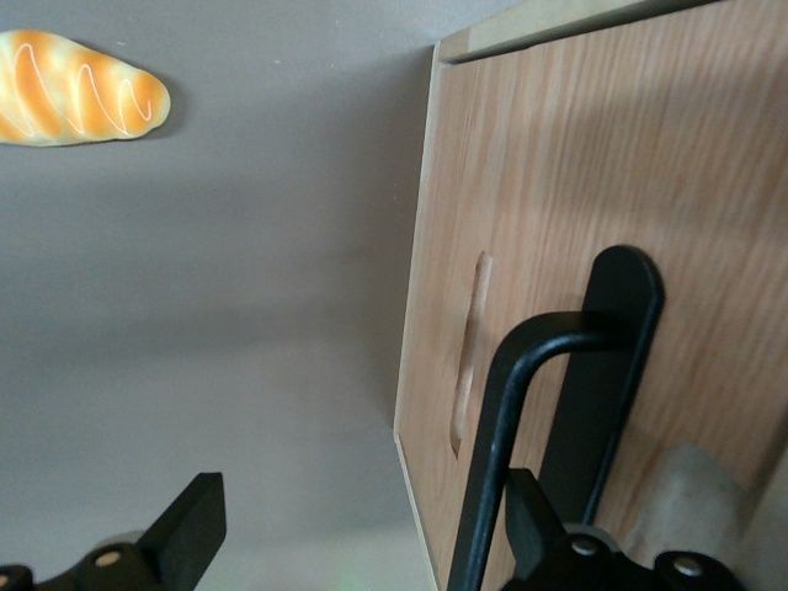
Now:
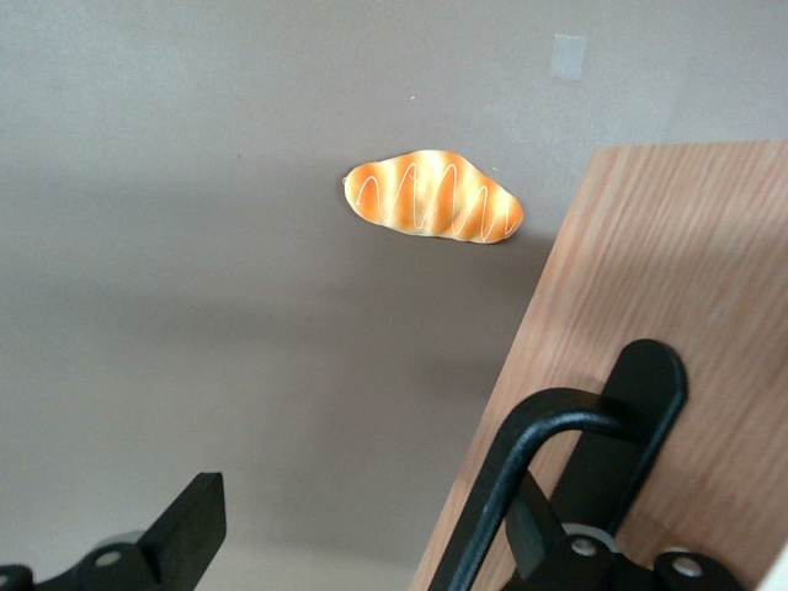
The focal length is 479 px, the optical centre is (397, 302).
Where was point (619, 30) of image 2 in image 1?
out of view
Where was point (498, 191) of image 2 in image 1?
[111, 68]
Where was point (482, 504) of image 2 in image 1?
moved
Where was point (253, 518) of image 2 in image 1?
[38, 492]
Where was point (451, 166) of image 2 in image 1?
[24, 47]
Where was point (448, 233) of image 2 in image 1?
[74, 133]
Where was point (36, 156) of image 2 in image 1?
out of view
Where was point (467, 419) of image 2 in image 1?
[221, 338]
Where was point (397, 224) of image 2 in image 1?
[1, 136]
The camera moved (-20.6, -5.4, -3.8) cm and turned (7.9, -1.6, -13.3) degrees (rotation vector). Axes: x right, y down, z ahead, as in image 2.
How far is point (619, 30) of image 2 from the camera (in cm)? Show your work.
In image 1: out of view, so can't triangulate
Estimated depth ≈ 34.8 cm
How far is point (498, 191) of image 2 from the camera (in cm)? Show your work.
In image 1: (111, 68)
Lens distortion: small
Corrected for the turn = (111, 68) rotated by (-7.9, 1.6, 13.3) degrees = (195, 95)
Parallax in x = 195 − 498 = -303 px
Pixels from centre = 195 − 397 = -202 px
Depth = (focal length × move right − pixels from centre × move ahead) / parallax = (479 × (-20.6) − (-202) × (-3.8)) / (-303) = (-9867.4 − 767.6) / (-303) = -10635 / (-303) = 35.1 cm
